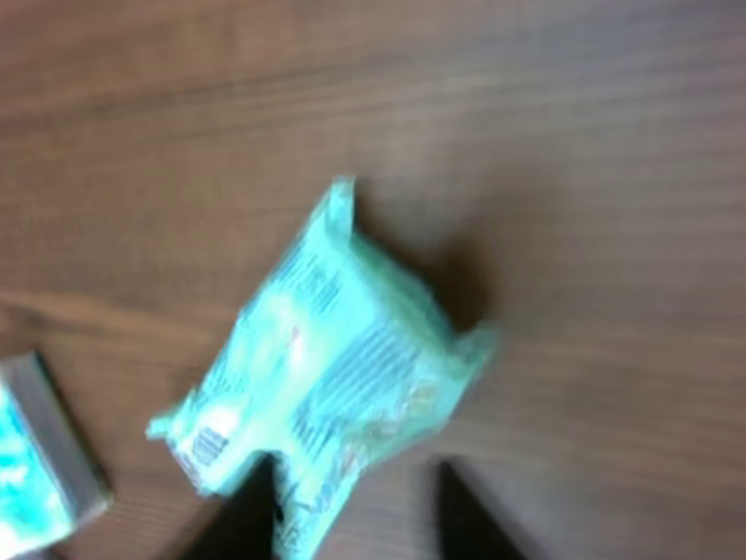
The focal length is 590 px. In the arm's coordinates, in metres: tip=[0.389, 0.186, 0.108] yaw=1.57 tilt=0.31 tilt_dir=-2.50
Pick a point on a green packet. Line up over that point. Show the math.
Green packet: at (344, 369)
Going straight down, the gripper lands at: (410, 350)
Gap right in the image ~ -0.020 m
Gap up in the image ~ -0.009 m
Image right, in the arm's axes = (cos(yaw), sin(yaw)) = (cos(1.57), sin(1.57)) = (0.001, 1.000)
Image up, in the arm's axes = (-sin(yaw), cos(yaw)) = (-1.000, 0.001)
Move = gap right * image right + gap up * image up = -0.020 * (0.001, 1.000) + (-0.009) * (-1.000, 0.001) = (0.009, -0.020) m
New position = tip + move = (0.389, 0.186) + (0.009, -0.020) = (0.398, 0.166) m
Distance to move = sqrt(0.009**2 + (-0.020)**2) = 0.022 m
Already lined up (within 0.02 m)? 0.022 >= 0.02, so no
